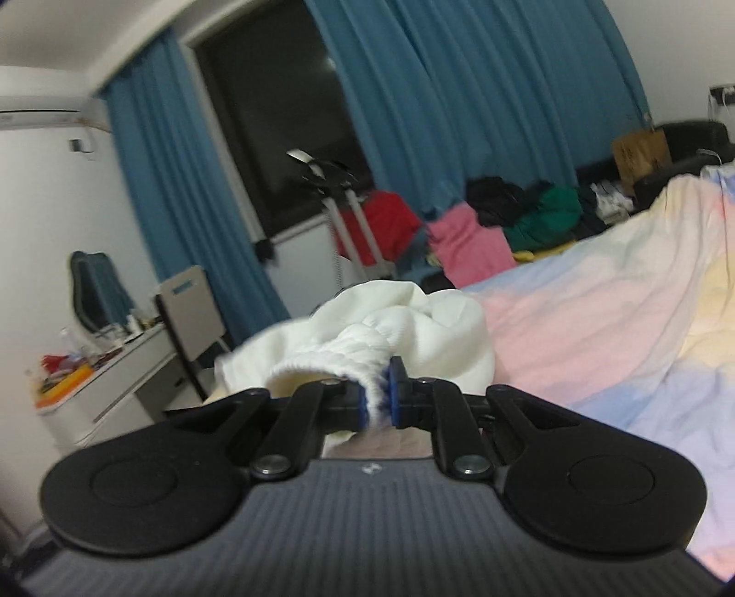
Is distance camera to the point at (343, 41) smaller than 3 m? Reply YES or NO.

YES

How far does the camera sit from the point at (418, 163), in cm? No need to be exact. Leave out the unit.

166

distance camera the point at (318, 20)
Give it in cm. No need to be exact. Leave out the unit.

144

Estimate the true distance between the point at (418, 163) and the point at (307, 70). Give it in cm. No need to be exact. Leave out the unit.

91

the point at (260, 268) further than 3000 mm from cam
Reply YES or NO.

NO

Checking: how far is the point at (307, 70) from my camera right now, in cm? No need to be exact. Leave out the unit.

170

